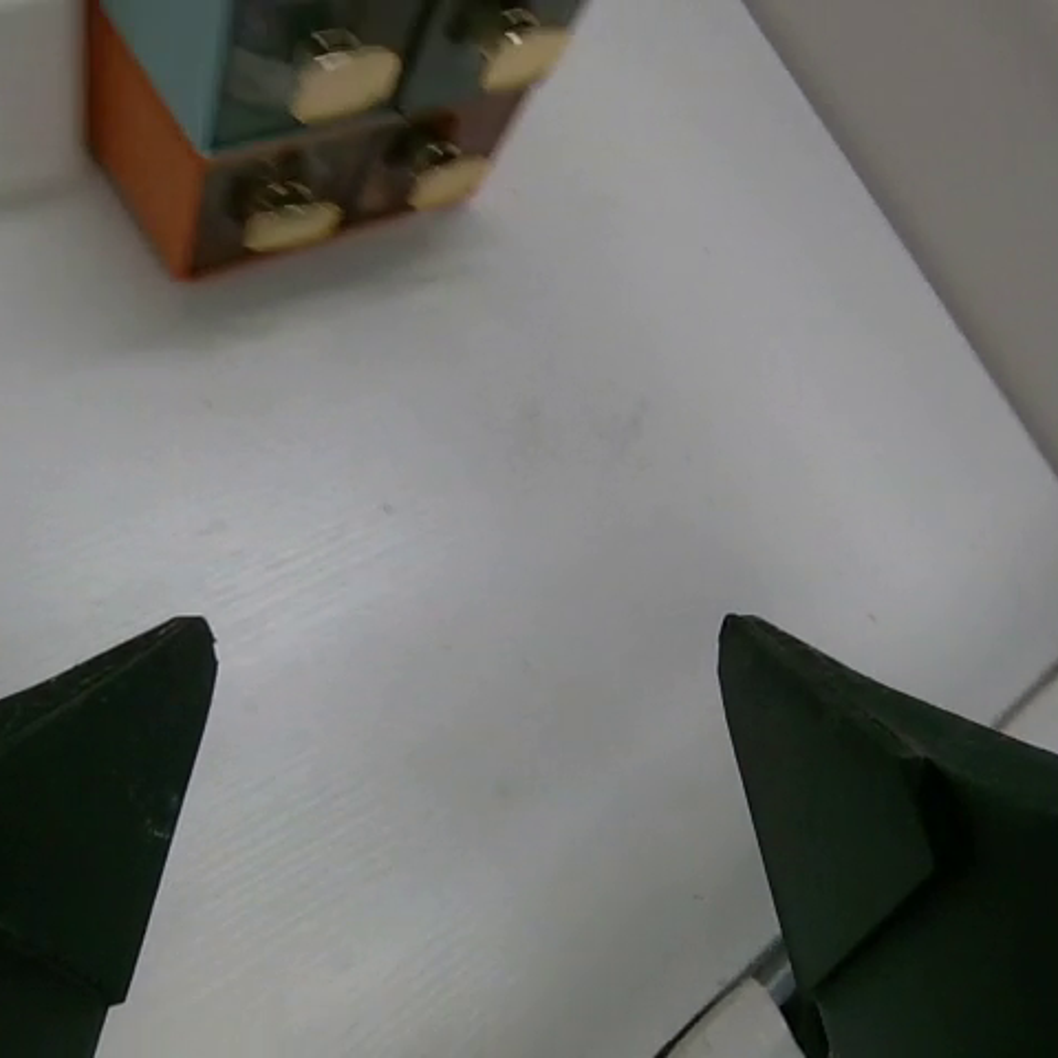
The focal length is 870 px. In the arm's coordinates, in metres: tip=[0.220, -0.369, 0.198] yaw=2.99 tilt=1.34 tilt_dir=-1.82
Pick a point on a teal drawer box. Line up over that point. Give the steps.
Teal drawer box: at (245, 71)
Going straight down, the gripper lands at: (274, 788)
Error right in the picture ≈ -0.050 m
Error up in the picture ≈ 0.199 m
Picture right, in the arm's axes = (cos(yaw), sin(yaw)) = (cos(2.99), sin(2.99)) = (-0.989, 0.151)
Picture up, in the arm's axes = (-sin(yaw), cos(yaw)) = (-0.151, -0.989)
Move = error right × picture right + error up × picture up = -0.050 × (-0.989, 0.151) + 0.199 × (-0.151, -0.989) = (0.019, -0.204) m
Target = tip + move = (0.220, -0.369) + (0.019, -0.204) = (0.239, -0.573) m
Length of the move = √(0.019² + (-0.204)²) = 0.205 m
Lined up to begin with (within 0.02 m)? 0.205 ≥ 0.02, so no
